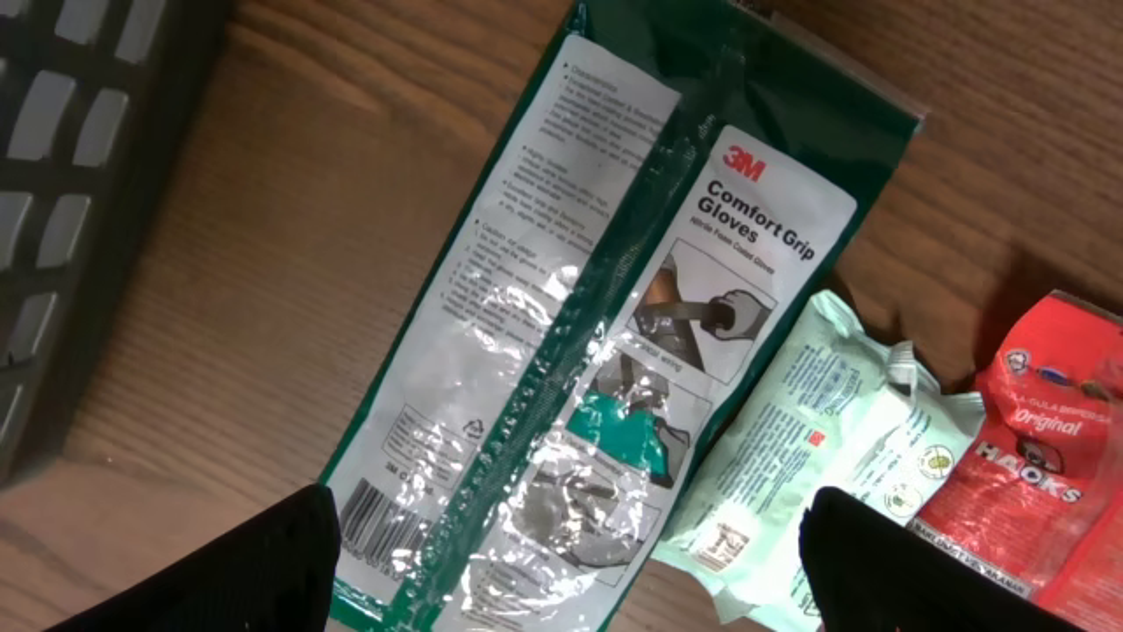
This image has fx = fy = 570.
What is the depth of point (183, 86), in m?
0.216
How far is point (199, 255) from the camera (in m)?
0.240
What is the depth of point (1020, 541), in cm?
20.6
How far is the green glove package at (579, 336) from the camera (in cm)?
22.5
